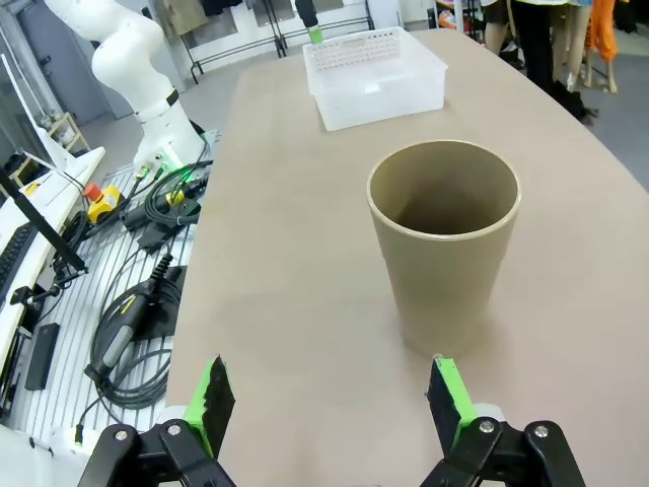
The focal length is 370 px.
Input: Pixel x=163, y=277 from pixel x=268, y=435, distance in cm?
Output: About 41.3 centimeters.
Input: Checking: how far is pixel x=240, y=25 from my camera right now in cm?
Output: About 322.3 centimeters.
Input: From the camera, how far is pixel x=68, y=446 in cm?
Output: About 38.7 centimeters.
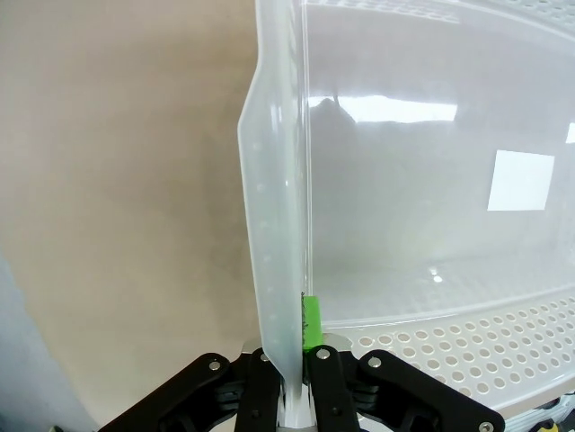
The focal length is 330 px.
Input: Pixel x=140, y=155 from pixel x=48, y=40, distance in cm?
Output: About 8.8 centimeters.
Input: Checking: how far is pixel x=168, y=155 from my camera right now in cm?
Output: About 15.3 centimeters.
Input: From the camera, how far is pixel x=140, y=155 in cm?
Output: About 15.1 centimeters.
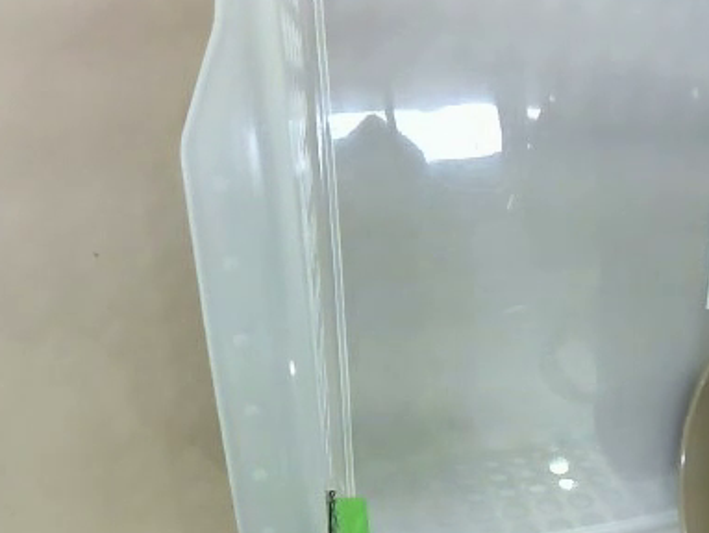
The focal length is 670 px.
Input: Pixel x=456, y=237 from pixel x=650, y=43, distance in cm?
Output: About 7.9 centimeters.
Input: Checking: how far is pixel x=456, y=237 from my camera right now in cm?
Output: About 17.6 centimeters.
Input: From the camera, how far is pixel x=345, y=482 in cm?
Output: About 18.6 centimeters.
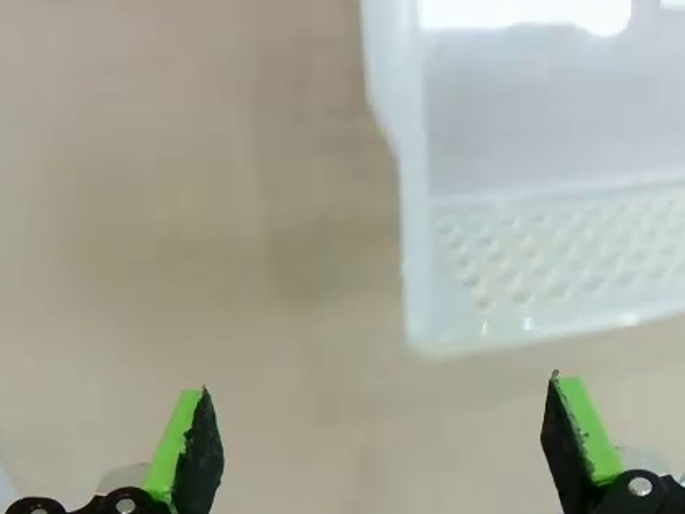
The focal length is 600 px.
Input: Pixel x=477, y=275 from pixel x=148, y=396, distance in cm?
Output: About 15.0 centimeters.
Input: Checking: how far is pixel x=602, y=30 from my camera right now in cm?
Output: About 21.5 centimeters.
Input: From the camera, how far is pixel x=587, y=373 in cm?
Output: About 28.7 centimeters.
